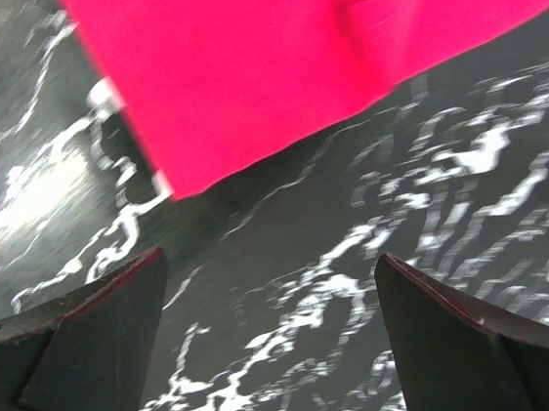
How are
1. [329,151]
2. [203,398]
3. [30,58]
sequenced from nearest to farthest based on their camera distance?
[30,58]
[329,151]
[203,398]

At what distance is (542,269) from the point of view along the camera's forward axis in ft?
1.082

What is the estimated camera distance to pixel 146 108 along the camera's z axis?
0.183 meters

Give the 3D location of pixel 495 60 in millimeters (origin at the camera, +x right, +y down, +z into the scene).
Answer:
(146, -96, 252)

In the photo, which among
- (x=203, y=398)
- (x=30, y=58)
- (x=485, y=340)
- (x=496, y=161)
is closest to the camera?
(x=485, y=340)

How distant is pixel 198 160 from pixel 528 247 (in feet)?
0.928

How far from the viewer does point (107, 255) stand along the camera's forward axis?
8.18 inches

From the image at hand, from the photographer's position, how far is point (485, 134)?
0.875 ft

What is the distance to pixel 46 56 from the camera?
173mm

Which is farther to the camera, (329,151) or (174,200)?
(329,151)

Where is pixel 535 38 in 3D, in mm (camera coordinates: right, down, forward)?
(176, -112, 257)

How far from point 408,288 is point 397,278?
0.011 metres

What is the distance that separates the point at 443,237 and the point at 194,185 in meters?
0.189

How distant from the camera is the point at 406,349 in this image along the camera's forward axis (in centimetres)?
11.4

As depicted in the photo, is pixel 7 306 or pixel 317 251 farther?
pixel 317 251

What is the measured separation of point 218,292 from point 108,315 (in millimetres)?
142

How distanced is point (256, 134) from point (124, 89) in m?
0.067

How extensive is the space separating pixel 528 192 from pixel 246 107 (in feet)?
0.784

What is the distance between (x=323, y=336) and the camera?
0.894 feet

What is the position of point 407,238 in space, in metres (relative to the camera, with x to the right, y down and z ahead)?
(0.095, 0.024, 0.271)

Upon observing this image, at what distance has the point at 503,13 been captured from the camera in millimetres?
231

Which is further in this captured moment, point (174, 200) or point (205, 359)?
point (205, 359)

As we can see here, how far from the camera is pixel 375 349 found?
0.293 m
